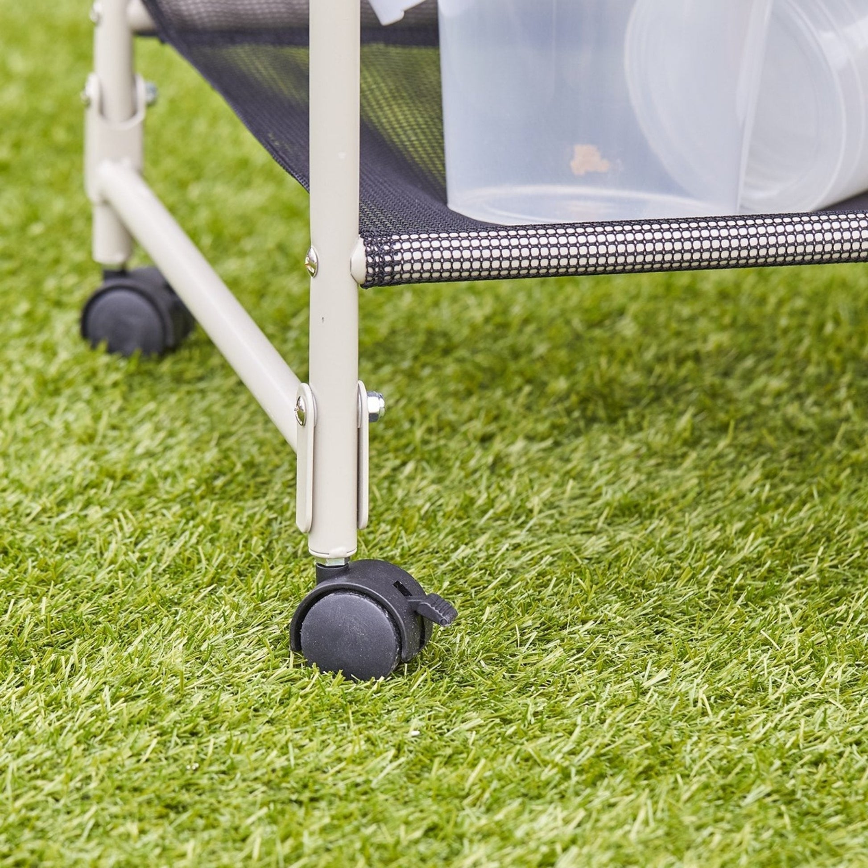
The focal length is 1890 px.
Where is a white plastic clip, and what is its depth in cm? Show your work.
Pixel: (305, 457)
Endpoints: (304, 532), (305, 383)
Span in pixels = √((305 - 304)² + (532 - 383)²) = 149 px
Real span ≈ 5.8 cm
Depth = focal length · real span / span in pixels = 1890 · 5.8 / 149 = 73.6 cm
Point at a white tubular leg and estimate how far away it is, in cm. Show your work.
Pixel: (204, 293)
Endpoints: (105, 163), (295, 447)
Span in pixels = √((295 - 105)² + (447 - 163)²) = 342 px
Real span ≈ 15.7 cm
Depth = focal length · real span / span in pixels = 1890 · 15.7 / 342 = 86.8 cm
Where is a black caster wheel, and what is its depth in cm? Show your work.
Pixel: (365, 620)
Endpoints: (289, 630), (450, 606)
Span in pixels = √((450 - 289)² + (630 - 606)²) = 163 px
Real span ≈ 6.3 cm
Depth = focal length · real span / span in pixels = 1890 · 6.3 / 163 = 73.0 cm
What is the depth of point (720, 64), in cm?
74.1
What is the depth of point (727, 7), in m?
0.727
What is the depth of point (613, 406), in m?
1.021
